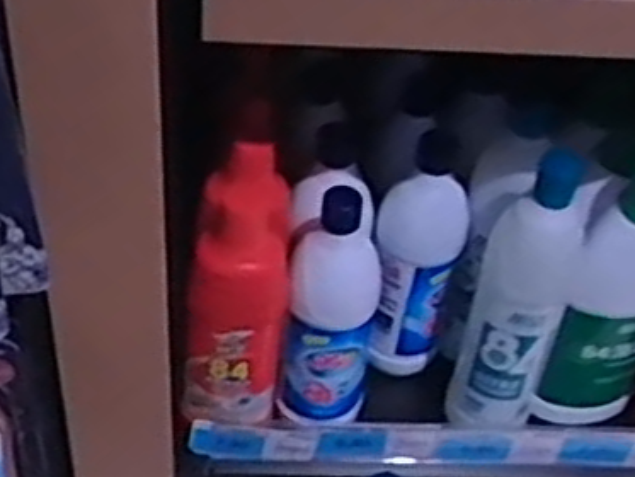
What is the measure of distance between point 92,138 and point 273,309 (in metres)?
0.190

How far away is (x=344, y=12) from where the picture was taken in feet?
1.916

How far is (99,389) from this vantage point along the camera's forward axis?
0.764 m

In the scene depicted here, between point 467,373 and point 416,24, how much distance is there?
1.051 ft

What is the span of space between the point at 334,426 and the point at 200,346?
125 millimetres

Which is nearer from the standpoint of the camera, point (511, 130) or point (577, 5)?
point (577, 5)

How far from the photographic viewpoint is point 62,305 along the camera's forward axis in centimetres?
71.6

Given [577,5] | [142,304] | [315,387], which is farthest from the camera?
[315,387]

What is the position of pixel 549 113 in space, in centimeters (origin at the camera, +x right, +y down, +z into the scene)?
(15.5, -8.4, 73.5)

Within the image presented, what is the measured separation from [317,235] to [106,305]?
0.478ft

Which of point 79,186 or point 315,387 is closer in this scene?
point 79,186

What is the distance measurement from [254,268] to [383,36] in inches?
7.21

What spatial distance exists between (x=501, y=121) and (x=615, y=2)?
184mm

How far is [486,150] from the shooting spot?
2.535 feet

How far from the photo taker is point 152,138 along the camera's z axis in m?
0.581

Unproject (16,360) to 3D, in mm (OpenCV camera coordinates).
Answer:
(-177, 71, 632)

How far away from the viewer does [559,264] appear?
0.741 meters

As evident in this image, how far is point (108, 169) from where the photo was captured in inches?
24.13

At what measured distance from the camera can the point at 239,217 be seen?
26.47 inches

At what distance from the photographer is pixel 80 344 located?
0.737 metres

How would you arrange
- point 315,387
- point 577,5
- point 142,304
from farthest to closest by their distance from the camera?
point 315,387
point 142,304
point 577,5

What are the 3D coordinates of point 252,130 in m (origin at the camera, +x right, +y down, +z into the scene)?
(-0.050, -0.084, 0.843)
